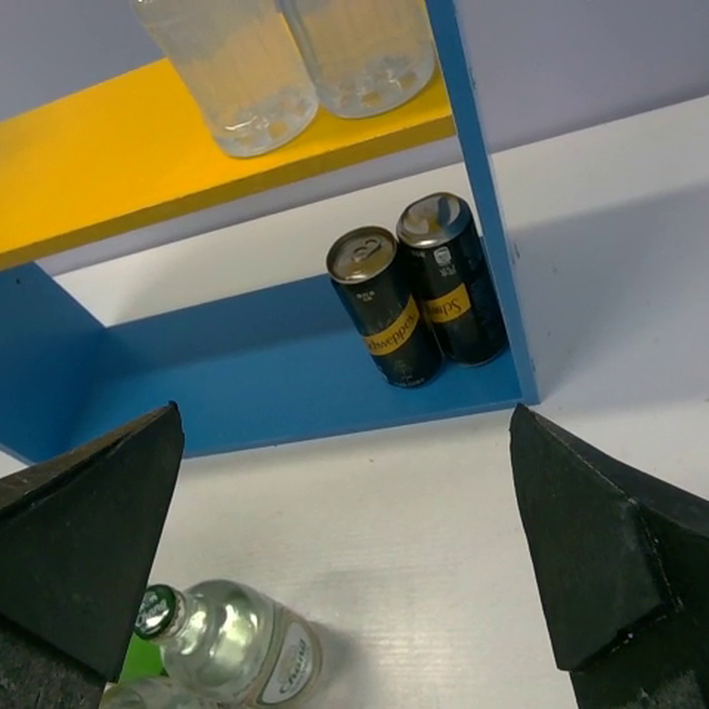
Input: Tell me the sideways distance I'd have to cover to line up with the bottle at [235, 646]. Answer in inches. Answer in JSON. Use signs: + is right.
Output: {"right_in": -2.6}
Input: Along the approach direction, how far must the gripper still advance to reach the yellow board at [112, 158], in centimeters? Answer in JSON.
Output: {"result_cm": 25.5}
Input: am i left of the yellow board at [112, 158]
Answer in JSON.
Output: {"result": false}
